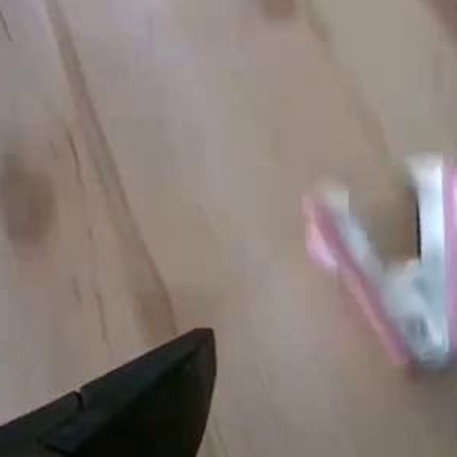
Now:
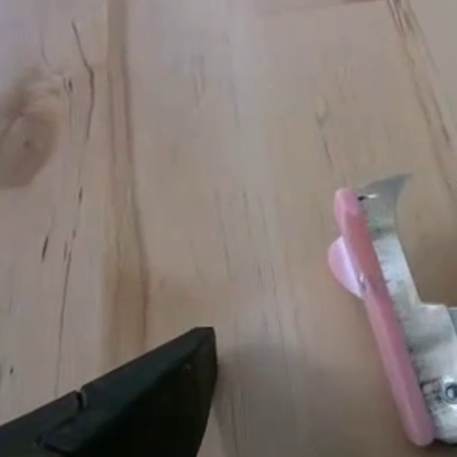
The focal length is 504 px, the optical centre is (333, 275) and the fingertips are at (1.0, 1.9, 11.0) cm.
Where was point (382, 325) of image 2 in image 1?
[356, 287]
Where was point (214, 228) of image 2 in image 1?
[208, 240]
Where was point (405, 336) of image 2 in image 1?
[376, 291]
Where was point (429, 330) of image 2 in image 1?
[393, 284]
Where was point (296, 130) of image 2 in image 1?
[252, 146]
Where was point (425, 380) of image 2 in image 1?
[397, 321]
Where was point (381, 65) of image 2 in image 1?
[310, 76]
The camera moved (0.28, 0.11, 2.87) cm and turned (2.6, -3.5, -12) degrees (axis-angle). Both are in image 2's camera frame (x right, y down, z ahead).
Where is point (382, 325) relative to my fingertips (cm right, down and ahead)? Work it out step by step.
Same point in image 1: (356, 287)
Lens distortion: small
Without the rotation = (356, 287) rotated by (-2.6, 3.5, 12) degrees = (381, 318)
Parallax in y = 318 - 325 = -7 px, too small to triangulate
Estimated depth: about 9.5 cm
Right of the camera = (x - centre x) * depth / focal length = (382 - 333) * 9.5 / 504 = 0.9 cm
Down from the camera = (y - centre y) * depth / focal length = (325 - 275) * 9.5 / 504 = 0.9 cm
Offset = (right, down, depth) - fingertips = (0.9, 0.9, 9.5) - (1.0, 1.9, 11.0) = (-0.1, -1.0, -1.5) cm
If I closed now, would that point be between the fingertips? maybe
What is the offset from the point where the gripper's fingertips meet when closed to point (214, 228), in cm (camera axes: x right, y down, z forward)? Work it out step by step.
Same point in image 1: (208, 240)
Lens distortion: small
Without the rotation = (208, 240) rotated by (-2.6, 3.5, 12) degrees = (248, 241)
Parallax in x = 248 - 214 = 34 px
Pixels from centre = 248 - 333 = -85 px
Depth = (focal length * move right - pixels from centre * move ahead) / parallax = (504 * 0.28 - (-85) * 2.87) / 34 = (141.12 - (-243.95)) / 34 = 385.07 / 34 = 11.3 cm
Right of the camera = (x - centre x) * depth / focal length = (214 - 333) * 11.3 / 504 = -2.7 cm
Down from the camera = (y - centre y) * depth / focal length = (228 - 275) * 11.3 / 504 = -1.1 cm
Offset = (right, down, depth) - fingertips = (-2.7, -1.1, 11.3) - (1.0, 1.9, 11.0) = (-3.7, -3.0, 0.3) cm
If I closed now, would that point be between the fingertips? no
